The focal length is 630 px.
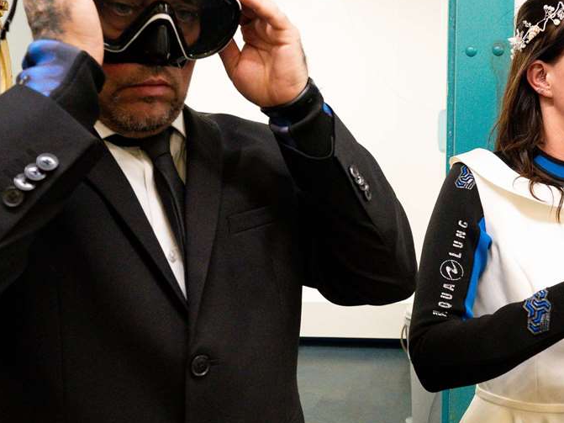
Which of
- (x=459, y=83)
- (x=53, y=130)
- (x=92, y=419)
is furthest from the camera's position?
(x=459, y=83)

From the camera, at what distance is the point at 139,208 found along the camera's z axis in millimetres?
849

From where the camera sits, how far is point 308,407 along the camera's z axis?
4152mm

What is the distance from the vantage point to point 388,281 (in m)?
0.95

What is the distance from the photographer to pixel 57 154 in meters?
0.69

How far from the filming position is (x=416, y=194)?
505 cm

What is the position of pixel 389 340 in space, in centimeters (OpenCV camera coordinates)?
(93, 109, 529)

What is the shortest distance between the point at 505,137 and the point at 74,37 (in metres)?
1.02

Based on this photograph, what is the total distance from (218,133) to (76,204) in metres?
0.24

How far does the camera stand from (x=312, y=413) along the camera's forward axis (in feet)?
13.3

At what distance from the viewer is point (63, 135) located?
0.70 m

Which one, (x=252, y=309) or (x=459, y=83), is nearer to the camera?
(x=252, y=309)

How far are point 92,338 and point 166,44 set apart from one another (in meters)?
0.38

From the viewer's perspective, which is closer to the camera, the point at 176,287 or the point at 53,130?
the point at 53,130

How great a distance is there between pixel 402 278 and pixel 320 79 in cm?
434

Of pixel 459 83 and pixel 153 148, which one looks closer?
pixel 153 148

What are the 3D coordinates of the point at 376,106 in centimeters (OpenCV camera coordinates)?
(78, -85, 509)

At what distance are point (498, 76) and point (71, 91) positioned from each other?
134cm

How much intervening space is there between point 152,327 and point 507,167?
0.85 metres

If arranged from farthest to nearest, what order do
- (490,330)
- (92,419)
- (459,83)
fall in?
(459,83)
(490,330)
(92,419)

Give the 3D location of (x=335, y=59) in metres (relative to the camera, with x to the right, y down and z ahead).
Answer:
(0.46, -1.23, 5.12)

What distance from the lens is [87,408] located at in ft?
2.70

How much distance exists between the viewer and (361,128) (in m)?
5.07
